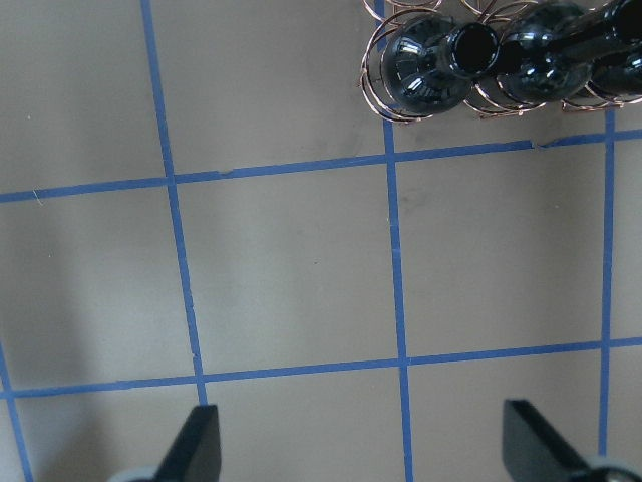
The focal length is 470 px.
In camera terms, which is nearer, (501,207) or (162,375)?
(501,207)

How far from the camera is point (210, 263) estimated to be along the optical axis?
537mm

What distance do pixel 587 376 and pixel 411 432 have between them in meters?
0.220

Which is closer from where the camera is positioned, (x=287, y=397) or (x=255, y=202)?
(x=255, y=202)

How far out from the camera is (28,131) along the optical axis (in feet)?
1.680

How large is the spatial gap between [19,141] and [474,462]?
654 millimetres

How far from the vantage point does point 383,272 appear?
53.5 cm

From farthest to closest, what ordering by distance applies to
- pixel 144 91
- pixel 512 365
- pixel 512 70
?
pixel 512 365 → pixel 144 91 → pixel 512 70

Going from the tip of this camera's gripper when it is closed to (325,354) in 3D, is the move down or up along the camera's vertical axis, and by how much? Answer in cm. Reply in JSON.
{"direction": "down", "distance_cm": 7.8}

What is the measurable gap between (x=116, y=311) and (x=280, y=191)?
9.51 inches

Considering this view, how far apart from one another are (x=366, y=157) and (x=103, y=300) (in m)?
0.347

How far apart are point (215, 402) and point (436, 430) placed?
273 mm

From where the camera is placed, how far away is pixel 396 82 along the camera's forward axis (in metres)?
0.340

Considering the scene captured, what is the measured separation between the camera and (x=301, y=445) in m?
0.578

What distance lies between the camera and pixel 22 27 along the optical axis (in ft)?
1.613

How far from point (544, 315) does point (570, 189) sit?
147 mm

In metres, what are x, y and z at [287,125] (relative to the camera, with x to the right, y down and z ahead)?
(-0.039, -0.126, 0.506)

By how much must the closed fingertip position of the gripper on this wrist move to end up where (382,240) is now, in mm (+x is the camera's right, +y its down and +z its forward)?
(56, -58, 368)

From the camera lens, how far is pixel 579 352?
1.803 feet

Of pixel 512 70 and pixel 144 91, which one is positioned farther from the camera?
pixel 144 91

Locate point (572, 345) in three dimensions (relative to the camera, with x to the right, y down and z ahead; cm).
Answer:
(29.3, 12.3, 54.8)

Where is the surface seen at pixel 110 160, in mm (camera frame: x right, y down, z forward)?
(-235, -90, 517)

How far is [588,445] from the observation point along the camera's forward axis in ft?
1.876

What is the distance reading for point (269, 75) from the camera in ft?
1.630

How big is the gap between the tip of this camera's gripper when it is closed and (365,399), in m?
0.428

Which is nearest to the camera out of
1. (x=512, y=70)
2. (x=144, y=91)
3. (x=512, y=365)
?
(x=512, y=70)

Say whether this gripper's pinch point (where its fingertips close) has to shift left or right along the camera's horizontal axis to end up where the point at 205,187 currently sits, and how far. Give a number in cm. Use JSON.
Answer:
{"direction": "left", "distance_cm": 14.3}
